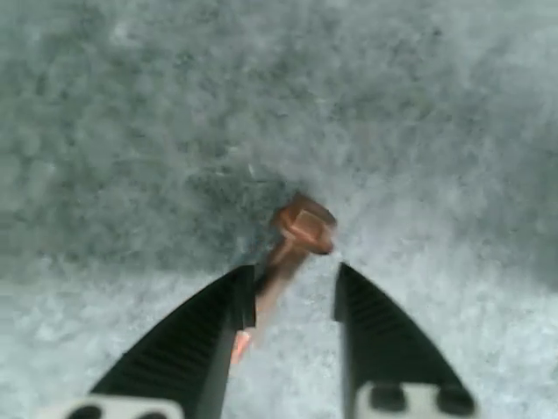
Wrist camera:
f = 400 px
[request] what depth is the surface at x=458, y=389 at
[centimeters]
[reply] 7.9
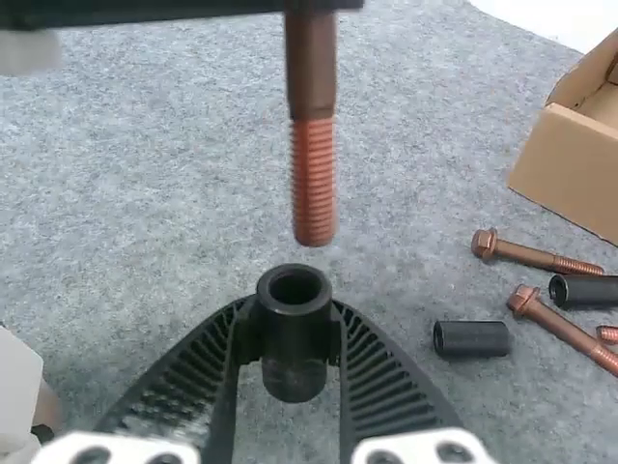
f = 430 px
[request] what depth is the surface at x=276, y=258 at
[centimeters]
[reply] 26.3
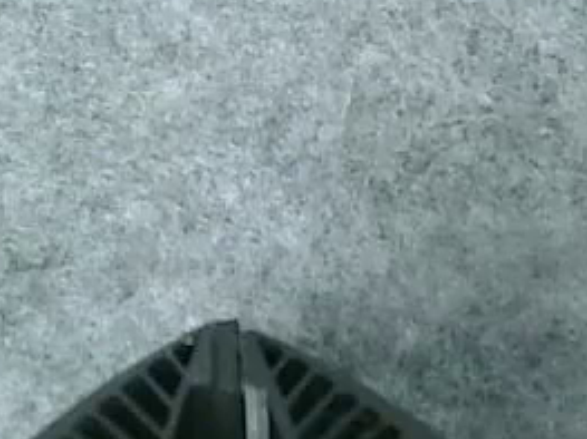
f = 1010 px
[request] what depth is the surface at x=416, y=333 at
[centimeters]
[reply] 17.6
